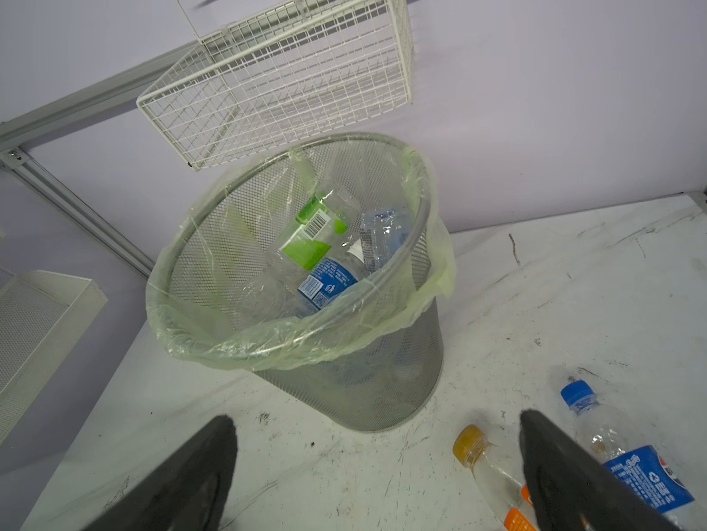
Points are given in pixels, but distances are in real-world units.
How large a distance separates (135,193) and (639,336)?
88.3 cm

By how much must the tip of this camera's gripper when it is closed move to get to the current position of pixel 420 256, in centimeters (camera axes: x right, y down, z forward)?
(4.4, -5.4, 12.1)

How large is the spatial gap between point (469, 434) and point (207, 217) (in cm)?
37.1

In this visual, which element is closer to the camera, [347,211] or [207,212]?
[207,212]

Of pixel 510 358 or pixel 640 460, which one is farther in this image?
pixel 510 358

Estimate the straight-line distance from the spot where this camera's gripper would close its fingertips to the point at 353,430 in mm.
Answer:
366

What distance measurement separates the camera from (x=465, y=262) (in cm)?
52.1

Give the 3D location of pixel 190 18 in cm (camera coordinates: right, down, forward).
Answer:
(-20.7, -29.6, 38.8)

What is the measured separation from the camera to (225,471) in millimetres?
96

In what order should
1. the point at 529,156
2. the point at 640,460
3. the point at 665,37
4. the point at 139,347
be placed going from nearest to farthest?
1. the point at 640,460
2. the point at 665,37
3. the point at 529,156
4. the point at 139,347

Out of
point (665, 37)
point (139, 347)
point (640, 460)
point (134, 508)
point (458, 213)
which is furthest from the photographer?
point (139, 347)

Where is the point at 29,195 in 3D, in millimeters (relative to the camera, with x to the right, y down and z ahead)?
(-620, -127, 613)

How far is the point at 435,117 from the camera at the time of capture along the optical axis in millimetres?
440

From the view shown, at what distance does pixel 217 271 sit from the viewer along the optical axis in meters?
0.349

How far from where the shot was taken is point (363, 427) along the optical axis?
389 millimetres

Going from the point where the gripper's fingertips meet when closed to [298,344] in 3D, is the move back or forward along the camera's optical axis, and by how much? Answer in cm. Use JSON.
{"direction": "forward", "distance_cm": 9.4}

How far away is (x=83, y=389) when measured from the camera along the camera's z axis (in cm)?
65.5

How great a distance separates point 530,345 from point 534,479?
0.377 meters

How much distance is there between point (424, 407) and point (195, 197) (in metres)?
0.565

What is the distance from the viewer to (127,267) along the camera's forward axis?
0.764 m

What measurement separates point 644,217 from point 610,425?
349mm

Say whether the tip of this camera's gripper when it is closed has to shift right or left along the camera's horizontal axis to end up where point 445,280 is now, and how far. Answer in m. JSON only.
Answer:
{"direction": "right", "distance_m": 0.065}

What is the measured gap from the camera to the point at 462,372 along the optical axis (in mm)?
413

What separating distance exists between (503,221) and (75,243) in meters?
0.890

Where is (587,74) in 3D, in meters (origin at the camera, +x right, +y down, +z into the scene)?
(0.315, -0.239, 0.371)

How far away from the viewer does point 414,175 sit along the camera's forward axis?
0.814 feet
